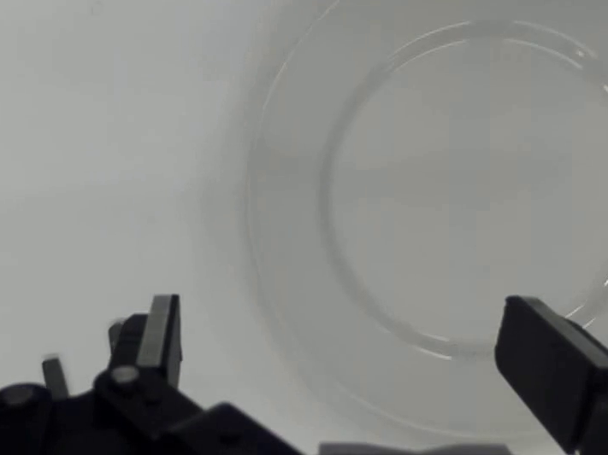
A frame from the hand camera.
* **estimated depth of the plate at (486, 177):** 0.33 meters.
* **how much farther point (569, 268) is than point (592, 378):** 0.21 meters.
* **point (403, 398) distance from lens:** 0.32 meters.
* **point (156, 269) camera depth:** 0.32 meters.
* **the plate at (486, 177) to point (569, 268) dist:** 0.07 meters.
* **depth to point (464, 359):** 0.33 meters.
